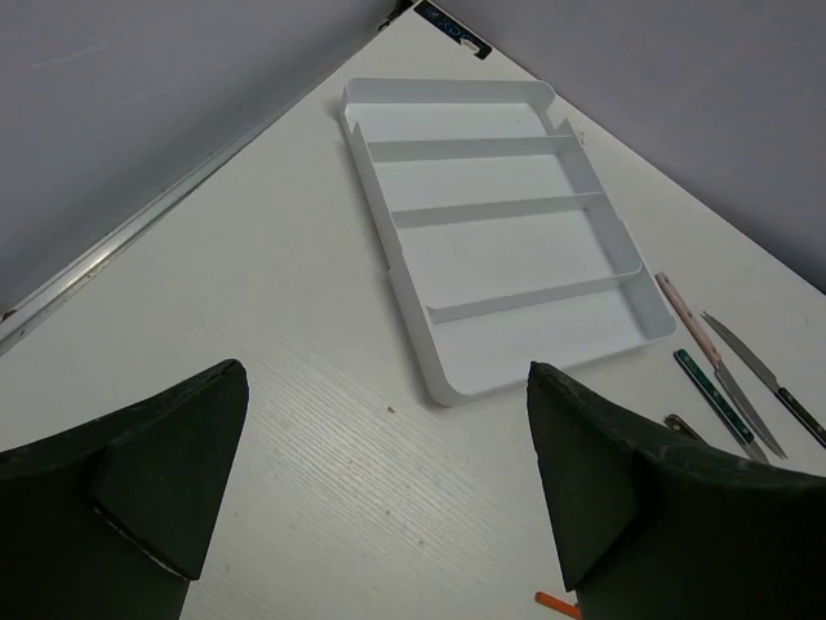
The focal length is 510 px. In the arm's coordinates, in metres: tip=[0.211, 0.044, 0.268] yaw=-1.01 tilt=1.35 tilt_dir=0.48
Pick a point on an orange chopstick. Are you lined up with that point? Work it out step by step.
Orange chopstick: pixel (543, 599)
Spot straight below the gripper: (275, 484)
Gap right in the image ≈ 0.215 m
Gap up in the image ≈ -0.078 m
Image right, in the arm's axes = (cos(yaw), sin(yaw)) = (cos(-1.01), sin(-1.01)) = (0.532, -0.847)
Image up, in the arm's axes = (-sin(yaw), cos(yaw)) = (0.847, 0.532)
Move = gap right * image right + gap up * image up = 0.215 * (0.532, -0.847) + (-0.078) * (0.847, 0.532) = (0.048, -0.224) m
New position = tip + move = (0.211, 0.044) + (0.048, -0.224) = (0.259, -0.180) m
Length of the move = sqrt(0.048^2 + (-0.224)^2) = 0.229 m
Lined up (within 0.02 m)? 0.229 >= 0.02, so no
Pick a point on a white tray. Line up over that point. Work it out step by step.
White tray: pixel (518, 268)
Spot straight below the gripper: (275, 484)
Gap right in the image ≈ 0.217 m
Gap up in the image ≈ 0.220 m
Image right, in the arm's axes = (cos(yaw), sin(yaw)) = (cos(-1.01), sin(-1.01)) = (0.532, -0.847)
Image up, in the arm's axes = (-sin(yaw), cos(yaw)) = (0.847, 0.532)
Move = gap right * image right + gap up * image up = 0.217 * (0.532, -0.847) + 0.220 * (0.847, 0.532) = (0.302, -0.067) m
New position = tip + move = (0.211, 0.044) + (0.302, -0.067) = (0.513, -0.023) m
Length of the move = sqrt(0.302^2 + (-0.067)^2) = 0.309 m
Lined up to begin with (within 0.02 m)? 0.309 >= 0.02, so no
